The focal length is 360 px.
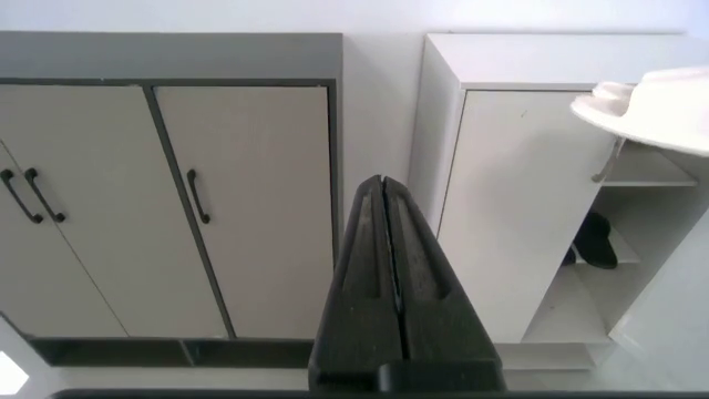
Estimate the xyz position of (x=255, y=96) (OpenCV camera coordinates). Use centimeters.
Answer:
(-12.6, -14.7, 50.7)

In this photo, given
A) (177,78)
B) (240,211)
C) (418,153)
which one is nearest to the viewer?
(177,78)

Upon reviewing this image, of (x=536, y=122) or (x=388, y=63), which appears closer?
(x=536, y=122)

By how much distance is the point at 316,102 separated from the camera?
0.509 meters

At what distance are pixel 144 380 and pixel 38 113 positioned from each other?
0.715 metres

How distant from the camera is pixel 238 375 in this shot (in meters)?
0.959

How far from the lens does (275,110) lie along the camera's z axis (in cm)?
51.8

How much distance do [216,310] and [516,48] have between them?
77.7 cm

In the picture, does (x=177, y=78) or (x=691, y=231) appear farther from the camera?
(x=691, y=231)

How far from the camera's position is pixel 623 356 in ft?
2.954

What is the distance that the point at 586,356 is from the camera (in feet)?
3.220

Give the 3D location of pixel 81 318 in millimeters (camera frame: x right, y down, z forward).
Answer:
(-602, 257, 848)

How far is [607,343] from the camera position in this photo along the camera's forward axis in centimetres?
88.3

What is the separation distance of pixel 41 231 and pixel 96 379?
489 millimetres

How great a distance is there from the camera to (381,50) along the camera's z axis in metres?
0.735

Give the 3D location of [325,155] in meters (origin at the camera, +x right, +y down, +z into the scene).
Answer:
(-0.035, -0.074, 0.559)

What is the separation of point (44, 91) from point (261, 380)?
30.15 inches

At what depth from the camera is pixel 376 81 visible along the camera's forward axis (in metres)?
0.774

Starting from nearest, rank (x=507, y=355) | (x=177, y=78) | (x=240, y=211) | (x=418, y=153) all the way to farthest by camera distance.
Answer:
(x=177, y=78), (x=240, y=211), (x=418, y=153), (x=507, y=355)

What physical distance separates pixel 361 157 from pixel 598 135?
483 mm

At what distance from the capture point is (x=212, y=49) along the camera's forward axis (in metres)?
0.617

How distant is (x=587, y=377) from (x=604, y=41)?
0.819 meters

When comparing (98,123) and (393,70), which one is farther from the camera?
(393,70)
